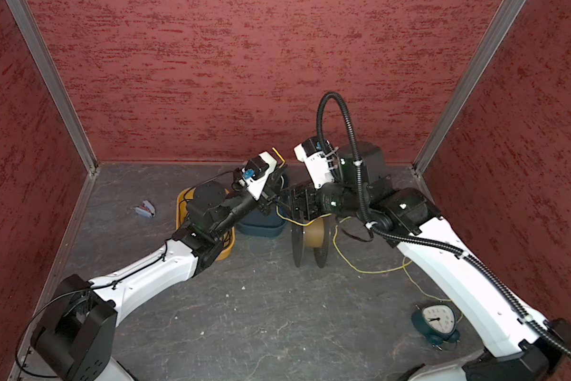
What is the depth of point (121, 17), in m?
0.87
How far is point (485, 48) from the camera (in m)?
0.91
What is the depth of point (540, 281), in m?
0.78
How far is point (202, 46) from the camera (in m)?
0.93
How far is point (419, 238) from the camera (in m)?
0.47
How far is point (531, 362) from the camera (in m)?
0.39
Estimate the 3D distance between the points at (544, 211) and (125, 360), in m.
1.03
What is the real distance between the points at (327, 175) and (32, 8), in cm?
84.2
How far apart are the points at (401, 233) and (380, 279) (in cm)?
52.8
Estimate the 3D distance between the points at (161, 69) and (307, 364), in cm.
86.9
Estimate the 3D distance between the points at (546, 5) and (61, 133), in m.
1.30
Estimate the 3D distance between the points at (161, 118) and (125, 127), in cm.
13.2
